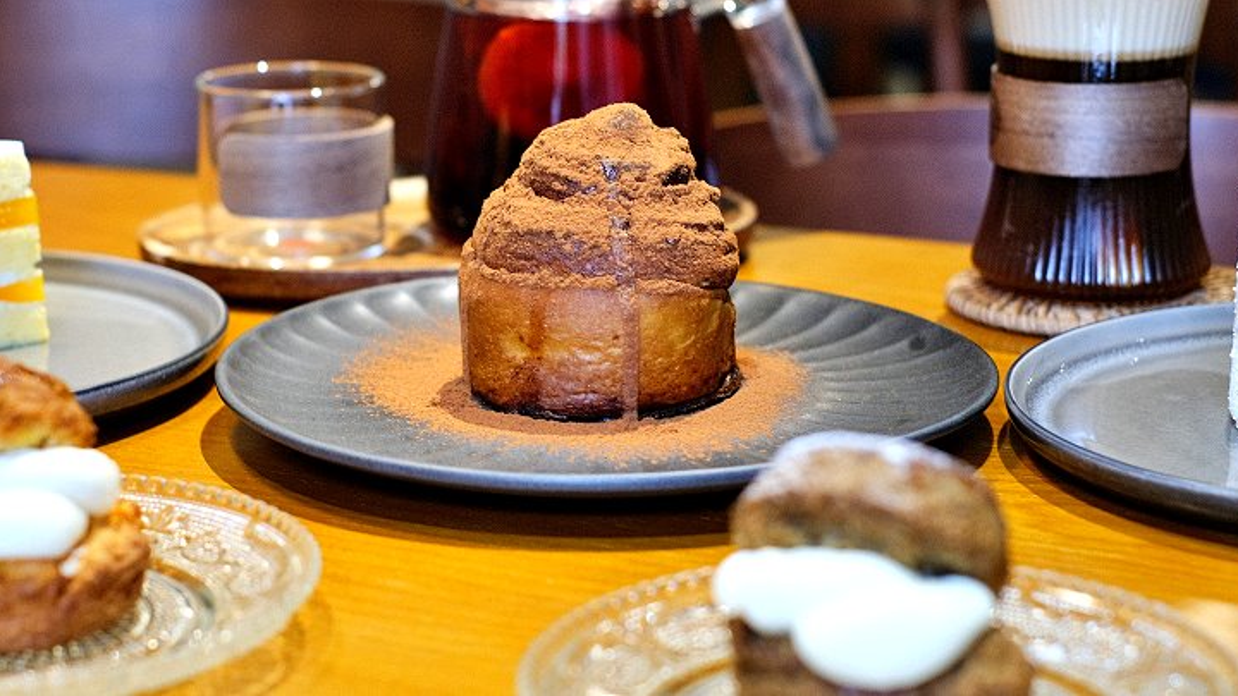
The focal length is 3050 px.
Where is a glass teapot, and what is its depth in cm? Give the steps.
Pixel: (599, 45)
Endpoints: (437, 73), (790, 16)
Apparent size = sqrt((790 - 437)^2 + (73 - 16)^2) = 358 px
True size ≈ 12.6 cm
Depth = focal length * true size / apparent size = 3050 * 12.6 / 358 = 107.3 cm
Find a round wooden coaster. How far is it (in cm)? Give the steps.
Pixel: (1065, 313)
Endpoints: (951, 310), (1233, 294)
Apparent size = sqrt((1233 - 951)^2 + (310 - 294)^2) = 282 px
True size ≈ 9.3 cm
Depth = focal length * true size / apparent size = 3050 * 9.3 / 282 = 100.6 cm
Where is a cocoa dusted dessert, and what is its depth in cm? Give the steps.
Pixel: (599, 277)
Endpoints: (575, 418), (631, 105)
Apparent size = sqrt((631 - 575)^2 + (418 - 105)^2) = 318 px
True size ≈ 9.1 cm
Depth = focal length * true size / apparent size = 3050 * 9.1 / 318 = 87.3 cm
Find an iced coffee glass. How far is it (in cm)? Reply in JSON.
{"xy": [1092, 117], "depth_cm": 98.6}
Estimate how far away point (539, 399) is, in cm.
87.4
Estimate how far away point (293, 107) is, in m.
1.08
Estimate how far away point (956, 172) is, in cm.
132.2
